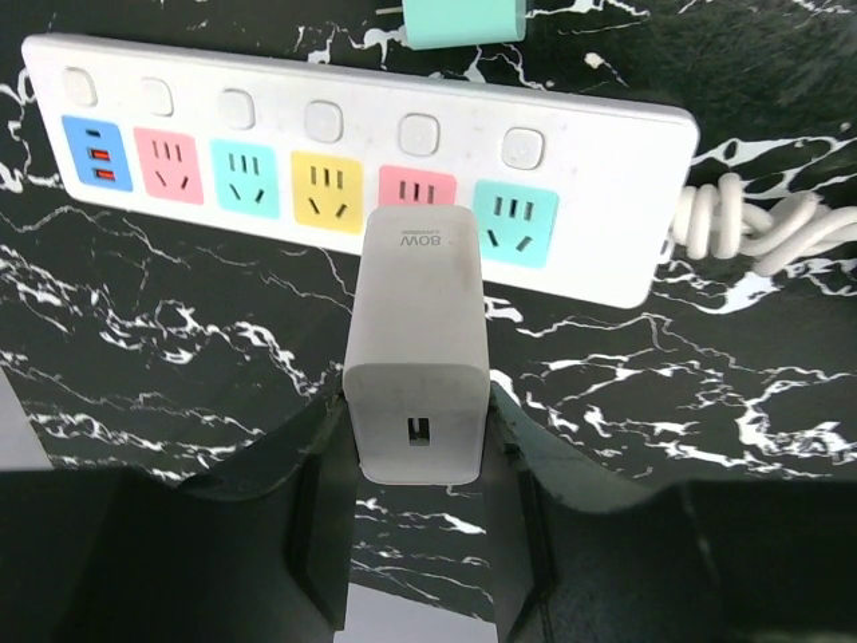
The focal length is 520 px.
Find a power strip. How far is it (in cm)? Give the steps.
Position in the image: (284, 150)
Opposite edges: (340, 251), (362, 71)
Size in the image = sqrt((362 - 340)^2 + (251 - 71)^2) = 181 px
True size: about 7.9 cm
Distance from the camera = focal length * true size / size in the image = 520 * 7.9 / 181 = 22.7 cm
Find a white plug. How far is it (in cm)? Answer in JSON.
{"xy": [415, 378], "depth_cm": 10.9}
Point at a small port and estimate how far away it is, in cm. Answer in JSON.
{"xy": [418, 425], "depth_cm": 12.0}
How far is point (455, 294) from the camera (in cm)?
11.9
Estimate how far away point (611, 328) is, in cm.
26.2
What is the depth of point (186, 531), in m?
0.044
